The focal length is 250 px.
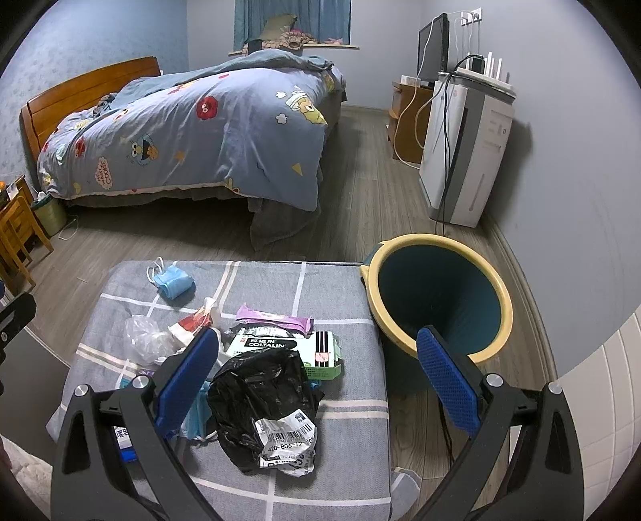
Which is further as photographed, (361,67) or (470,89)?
(361,67)

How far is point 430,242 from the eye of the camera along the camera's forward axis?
42.7 centimetres

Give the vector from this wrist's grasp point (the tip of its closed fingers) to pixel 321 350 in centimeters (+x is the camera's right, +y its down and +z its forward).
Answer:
(0.3, 6.7, 14.6)

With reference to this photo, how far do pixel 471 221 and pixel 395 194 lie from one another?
1.222ft

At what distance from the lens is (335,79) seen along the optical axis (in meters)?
1.04

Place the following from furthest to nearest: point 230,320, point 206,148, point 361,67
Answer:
point 361,67
point 206,148
point 230,320

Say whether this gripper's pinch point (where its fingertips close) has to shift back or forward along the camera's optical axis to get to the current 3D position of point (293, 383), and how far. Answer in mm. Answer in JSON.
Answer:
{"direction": "forward", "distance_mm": 97}

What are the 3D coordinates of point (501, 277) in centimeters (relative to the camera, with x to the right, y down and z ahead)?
(68.2, 5.5, 72.2)

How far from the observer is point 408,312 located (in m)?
0.55

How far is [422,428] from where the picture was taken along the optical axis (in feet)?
1.32

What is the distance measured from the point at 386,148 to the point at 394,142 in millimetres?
246

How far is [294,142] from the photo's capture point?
56.4 centimetres

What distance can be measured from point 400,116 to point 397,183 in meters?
0.47

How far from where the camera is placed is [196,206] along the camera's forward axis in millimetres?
973

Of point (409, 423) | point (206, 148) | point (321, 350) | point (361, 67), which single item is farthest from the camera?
point (361, 67)

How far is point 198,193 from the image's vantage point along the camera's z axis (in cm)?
75.4

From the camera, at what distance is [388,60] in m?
2.08

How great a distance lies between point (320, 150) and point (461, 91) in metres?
0.55

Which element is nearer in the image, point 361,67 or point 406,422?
point 406,422

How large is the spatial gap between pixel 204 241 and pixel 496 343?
34.36 inches

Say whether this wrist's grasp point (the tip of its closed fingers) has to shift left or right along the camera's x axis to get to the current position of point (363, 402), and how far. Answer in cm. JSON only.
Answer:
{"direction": "right", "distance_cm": 5.3}

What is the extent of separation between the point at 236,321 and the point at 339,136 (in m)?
1.77

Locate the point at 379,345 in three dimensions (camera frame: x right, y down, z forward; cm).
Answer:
(8.4, 11.2, 31.2)

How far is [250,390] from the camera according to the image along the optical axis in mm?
200

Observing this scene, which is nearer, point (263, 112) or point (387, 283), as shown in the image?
point (387, 283)

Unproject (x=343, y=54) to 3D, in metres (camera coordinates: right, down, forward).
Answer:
(0.313, -2.474, 2.138)

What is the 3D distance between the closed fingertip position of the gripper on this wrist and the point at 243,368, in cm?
12.5
